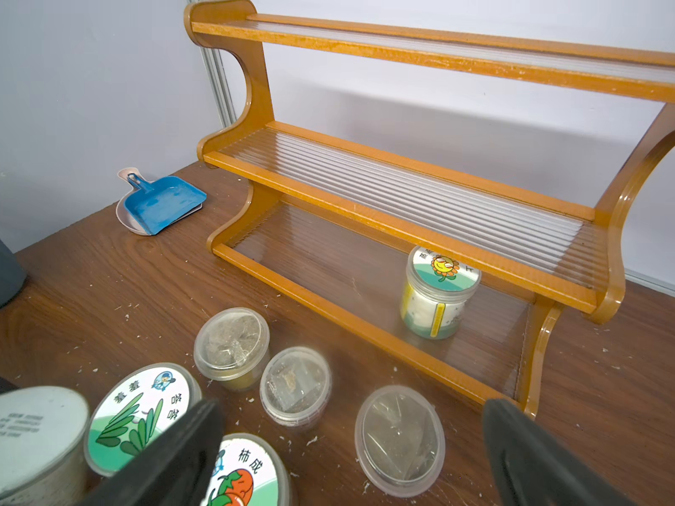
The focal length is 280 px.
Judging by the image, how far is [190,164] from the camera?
2.446 ft

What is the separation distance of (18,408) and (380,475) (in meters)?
0.303

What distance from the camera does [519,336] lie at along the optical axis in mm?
385

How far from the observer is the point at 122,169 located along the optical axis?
65.7 cm

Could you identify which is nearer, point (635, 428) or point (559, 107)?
point (635, 428)

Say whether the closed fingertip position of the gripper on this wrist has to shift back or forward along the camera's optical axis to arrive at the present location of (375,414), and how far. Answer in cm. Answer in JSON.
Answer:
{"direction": "forward", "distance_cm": 17.1}

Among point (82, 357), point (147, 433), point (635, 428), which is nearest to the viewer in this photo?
point (147, 433)

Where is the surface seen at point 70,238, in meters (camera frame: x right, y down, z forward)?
(-0.505, -0.026, 0.539)

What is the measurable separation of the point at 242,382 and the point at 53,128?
0.601 meters

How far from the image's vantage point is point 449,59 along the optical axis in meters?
0.217

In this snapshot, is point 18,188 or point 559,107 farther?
point 18,188

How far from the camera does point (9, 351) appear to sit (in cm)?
37.8

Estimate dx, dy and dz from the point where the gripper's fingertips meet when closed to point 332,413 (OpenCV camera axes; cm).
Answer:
(-0.7, 12.1, 23.0)

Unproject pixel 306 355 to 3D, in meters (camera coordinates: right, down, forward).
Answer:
(-0.032, 0.104, 0.305)

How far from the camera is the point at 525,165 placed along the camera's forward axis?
0.468 m

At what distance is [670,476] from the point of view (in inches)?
10.96

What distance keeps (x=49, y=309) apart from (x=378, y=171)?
1.715 ft

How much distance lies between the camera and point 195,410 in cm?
8.9

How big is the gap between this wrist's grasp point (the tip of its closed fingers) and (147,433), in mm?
227

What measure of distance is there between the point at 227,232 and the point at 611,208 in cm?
51.7

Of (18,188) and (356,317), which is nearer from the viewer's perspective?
(356,317)

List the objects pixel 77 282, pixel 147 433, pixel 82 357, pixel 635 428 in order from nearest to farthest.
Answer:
pixel 147 433
pixel 635 428
pixel 82 357
pixel 77 282

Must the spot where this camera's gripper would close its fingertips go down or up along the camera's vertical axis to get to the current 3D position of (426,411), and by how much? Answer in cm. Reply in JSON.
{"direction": "down", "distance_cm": 8.9}

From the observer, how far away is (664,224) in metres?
0.409

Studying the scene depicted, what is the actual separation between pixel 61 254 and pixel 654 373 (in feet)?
3.008

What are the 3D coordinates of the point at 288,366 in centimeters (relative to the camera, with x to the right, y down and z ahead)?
(-5.1, 11.2, 29.9)

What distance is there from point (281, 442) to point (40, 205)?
25.76 inches
